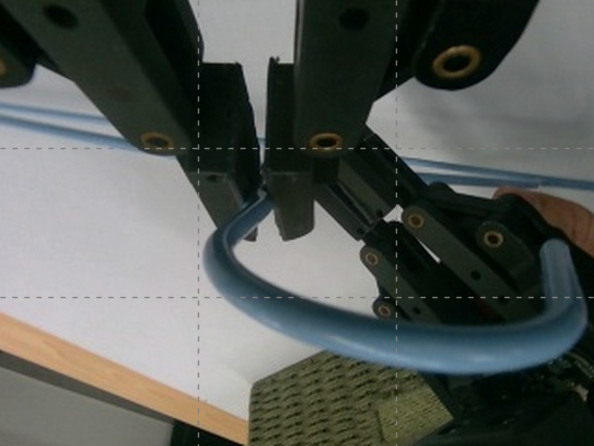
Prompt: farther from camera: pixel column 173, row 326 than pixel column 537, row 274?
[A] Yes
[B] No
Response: A

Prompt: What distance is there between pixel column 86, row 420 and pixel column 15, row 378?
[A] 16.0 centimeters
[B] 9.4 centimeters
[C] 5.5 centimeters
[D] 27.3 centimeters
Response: D

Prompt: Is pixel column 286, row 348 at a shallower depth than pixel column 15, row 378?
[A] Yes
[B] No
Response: A

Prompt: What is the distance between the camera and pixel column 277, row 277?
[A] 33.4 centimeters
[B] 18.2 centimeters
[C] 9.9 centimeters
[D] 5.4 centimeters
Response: A

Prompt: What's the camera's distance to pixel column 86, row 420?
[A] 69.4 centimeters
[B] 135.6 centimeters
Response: B

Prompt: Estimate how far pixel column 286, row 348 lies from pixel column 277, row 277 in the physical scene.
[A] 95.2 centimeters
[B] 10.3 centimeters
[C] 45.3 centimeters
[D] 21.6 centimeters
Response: B

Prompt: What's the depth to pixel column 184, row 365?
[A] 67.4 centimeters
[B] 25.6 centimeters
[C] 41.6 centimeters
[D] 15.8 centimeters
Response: C

